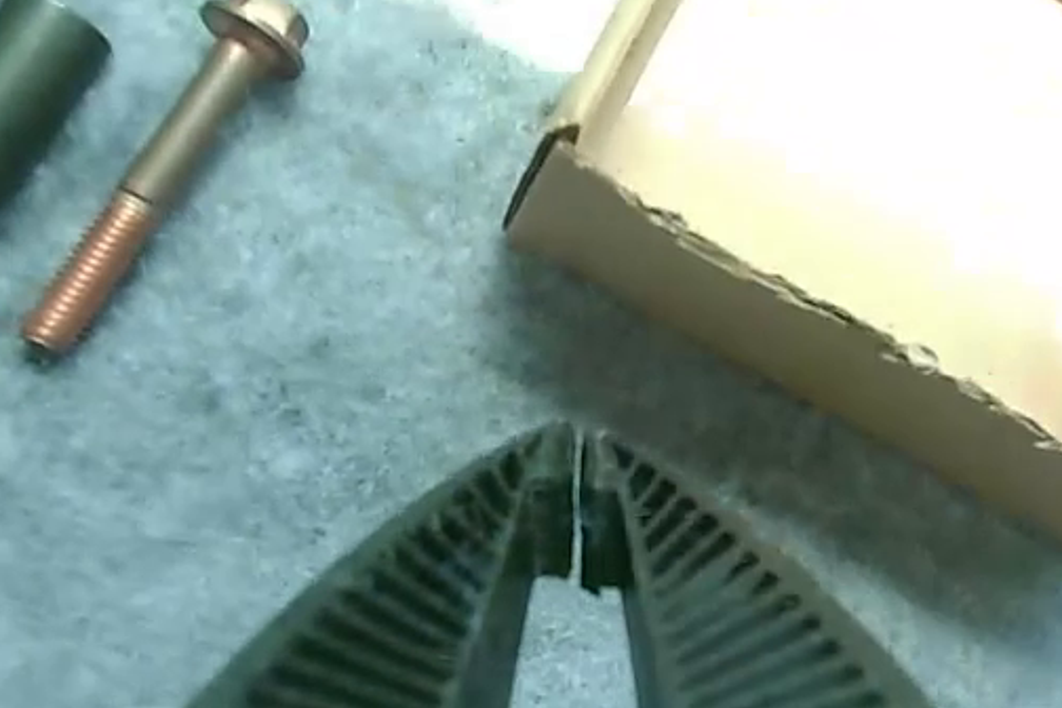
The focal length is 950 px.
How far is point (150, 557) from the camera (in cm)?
15.8
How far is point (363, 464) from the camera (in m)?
0.172
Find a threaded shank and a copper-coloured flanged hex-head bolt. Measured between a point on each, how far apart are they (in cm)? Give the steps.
Threaded shank: pixel (108, 247), depth: about 16.2 cm
Copper-coloured flanged hex-head bolt: pixel (260, 30), depth: about 17.3 cm
Offset in the image plane: about 4.5 cm
Depth offset = 17.3 - 16.2 = 1.1 cm
Straight-line distance = sqrt(offset in the image plane^2 + depth offset^2) = sqrt(4.5^2 + 1.1^2) = 4.6 cm
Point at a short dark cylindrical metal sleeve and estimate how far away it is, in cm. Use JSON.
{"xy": [34, 62], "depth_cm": 16.0}
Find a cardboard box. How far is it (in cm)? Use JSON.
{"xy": [923, 121], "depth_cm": 23.0}
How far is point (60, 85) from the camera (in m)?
0.163
